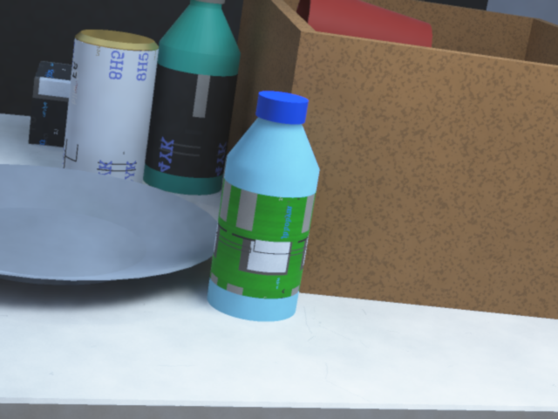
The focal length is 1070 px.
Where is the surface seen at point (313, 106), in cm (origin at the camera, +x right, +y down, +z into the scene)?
(2.2, -6.4, 67.1)

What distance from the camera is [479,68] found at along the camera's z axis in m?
0.675

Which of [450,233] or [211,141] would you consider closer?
[450,233]

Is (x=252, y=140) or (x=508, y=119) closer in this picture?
(x=252, y=140)

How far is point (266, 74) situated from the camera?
2.626ft

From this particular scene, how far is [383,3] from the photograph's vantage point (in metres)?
1.047

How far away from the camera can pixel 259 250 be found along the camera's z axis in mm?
635

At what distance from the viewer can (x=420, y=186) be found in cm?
69.4

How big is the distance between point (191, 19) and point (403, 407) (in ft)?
1.365

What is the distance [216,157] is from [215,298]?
0.841 ft

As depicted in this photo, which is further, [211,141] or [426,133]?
[211,141]

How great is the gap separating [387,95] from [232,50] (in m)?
0.233

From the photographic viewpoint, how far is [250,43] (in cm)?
93.4

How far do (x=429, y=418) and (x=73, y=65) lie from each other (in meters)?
0.425

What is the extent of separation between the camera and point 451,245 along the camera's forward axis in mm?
709

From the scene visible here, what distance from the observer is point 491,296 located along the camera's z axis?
0.723 m

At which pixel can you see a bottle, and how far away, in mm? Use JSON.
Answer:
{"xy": [265, 214], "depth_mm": 629}

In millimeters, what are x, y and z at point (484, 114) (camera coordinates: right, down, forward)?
(132, -61, 685)
